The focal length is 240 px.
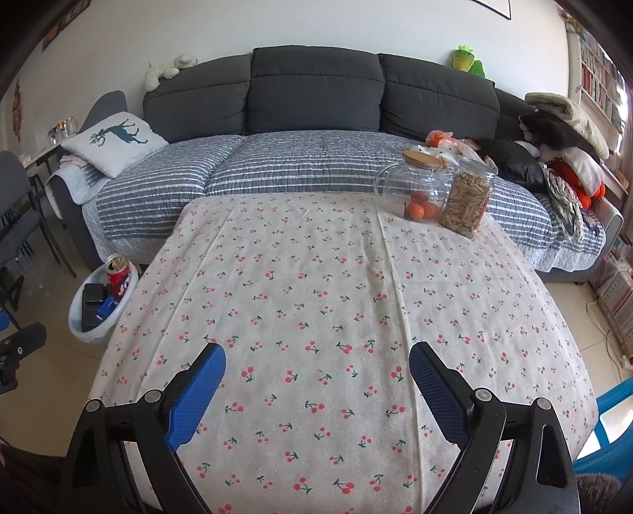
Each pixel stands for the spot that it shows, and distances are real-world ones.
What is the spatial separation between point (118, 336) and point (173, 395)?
311 millimetres

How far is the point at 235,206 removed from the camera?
19.38 inches

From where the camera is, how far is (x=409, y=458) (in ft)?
0.55

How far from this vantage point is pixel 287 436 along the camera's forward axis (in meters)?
0.19

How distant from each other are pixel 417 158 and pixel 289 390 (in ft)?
1.45

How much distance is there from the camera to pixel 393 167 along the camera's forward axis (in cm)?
41.7

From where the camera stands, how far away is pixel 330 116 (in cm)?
84.1

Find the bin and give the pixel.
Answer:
(79,322)

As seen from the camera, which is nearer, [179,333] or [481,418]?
[481,418]

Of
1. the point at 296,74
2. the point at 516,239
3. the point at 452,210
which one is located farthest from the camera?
the point at 296,74

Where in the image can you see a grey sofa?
(317, 91)

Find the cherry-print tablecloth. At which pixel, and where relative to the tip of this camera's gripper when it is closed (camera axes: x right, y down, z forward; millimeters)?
(317, 276), offset (-2, -39, 218)

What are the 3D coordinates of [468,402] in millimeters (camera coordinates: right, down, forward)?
(51, 42, 64)

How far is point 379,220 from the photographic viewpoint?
0.45 metres

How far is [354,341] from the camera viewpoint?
27.2cm

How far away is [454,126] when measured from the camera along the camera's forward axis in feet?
2.59

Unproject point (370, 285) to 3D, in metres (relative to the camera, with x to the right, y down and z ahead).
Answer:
(0.072, 0.010, 0.336)

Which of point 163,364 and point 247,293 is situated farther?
point 247,293

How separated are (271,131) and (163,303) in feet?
2.83

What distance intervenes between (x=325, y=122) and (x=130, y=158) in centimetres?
78.7
